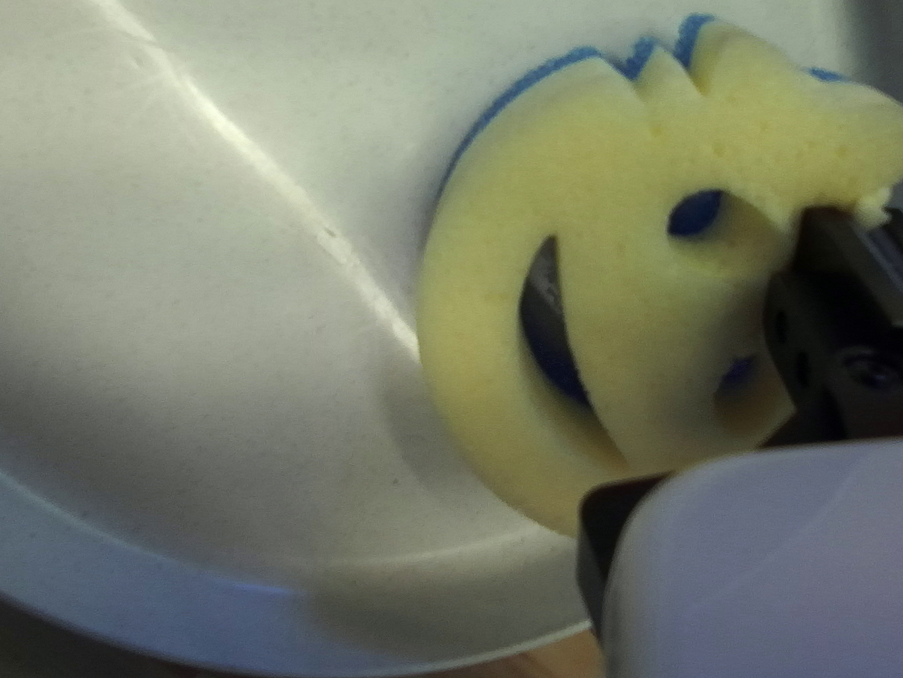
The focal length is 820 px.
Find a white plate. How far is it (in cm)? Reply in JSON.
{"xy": [148, 50], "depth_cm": 16.7}
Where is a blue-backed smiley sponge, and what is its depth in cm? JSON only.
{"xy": [718, 129], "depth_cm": 14.7}
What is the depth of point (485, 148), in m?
0.159
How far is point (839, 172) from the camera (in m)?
0.146
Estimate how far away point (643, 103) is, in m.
0.148
